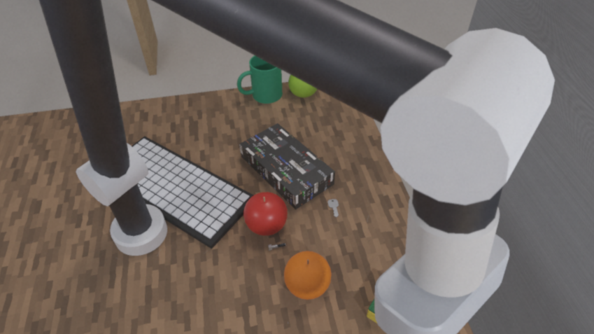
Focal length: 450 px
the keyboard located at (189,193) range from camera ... 84cm
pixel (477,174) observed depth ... 22cm
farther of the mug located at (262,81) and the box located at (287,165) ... the mug
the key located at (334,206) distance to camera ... 83cm
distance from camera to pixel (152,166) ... 89cm
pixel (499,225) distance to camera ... 109cm
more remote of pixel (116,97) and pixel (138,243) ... pixel (138,243)
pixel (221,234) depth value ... 78cm
